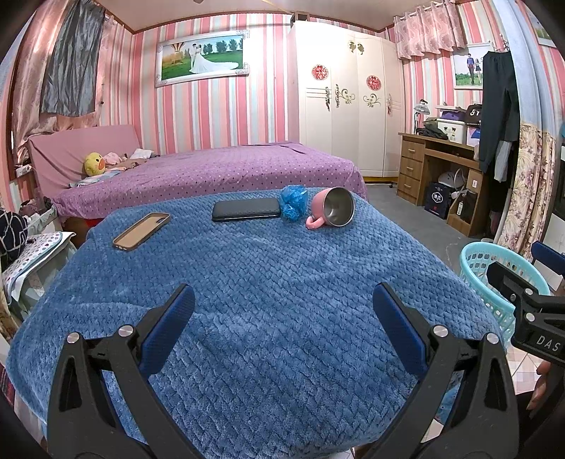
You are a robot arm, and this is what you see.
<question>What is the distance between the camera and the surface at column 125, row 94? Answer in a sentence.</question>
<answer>I'd say 2.08 m.</answer>
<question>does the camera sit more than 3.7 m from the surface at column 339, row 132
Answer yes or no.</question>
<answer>no</answer>
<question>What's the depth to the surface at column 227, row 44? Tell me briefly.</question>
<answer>Looks like 2.18 m.</answer>
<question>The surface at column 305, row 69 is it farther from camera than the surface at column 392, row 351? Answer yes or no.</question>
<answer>yes</answer>
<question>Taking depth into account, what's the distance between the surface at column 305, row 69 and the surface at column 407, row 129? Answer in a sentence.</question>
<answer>It's about 1.64 m.</answer>
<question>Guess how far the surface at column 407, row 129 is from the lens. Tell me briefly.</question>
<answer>2.52 m, roughly.</answer>
